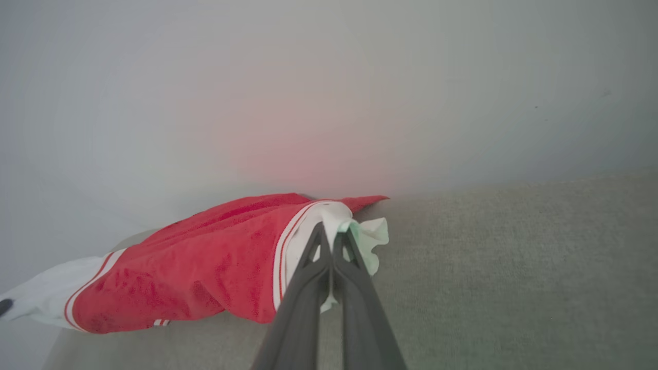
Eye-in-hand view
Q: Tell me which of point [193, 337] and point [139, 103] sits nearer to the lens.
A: Point [193, 337]
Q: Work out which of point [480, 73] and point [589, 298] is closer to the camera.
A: Point [589, 298]
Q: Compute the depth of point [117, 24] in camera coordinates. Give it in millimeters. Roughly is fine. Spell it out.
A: Two hundred fifty-eight millimetres
